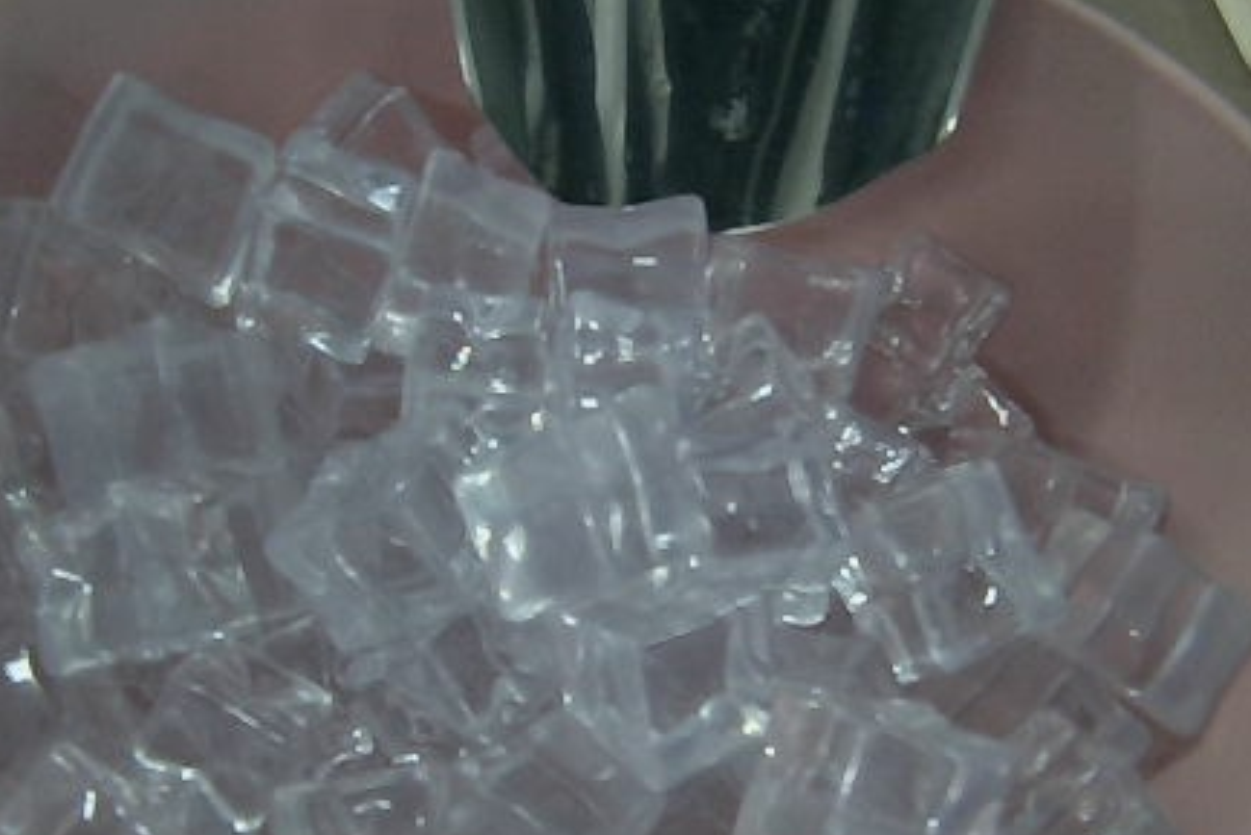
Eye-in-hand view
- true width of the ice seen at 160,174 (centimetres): 2.6
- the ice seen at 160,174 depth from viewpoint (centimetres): 19.3
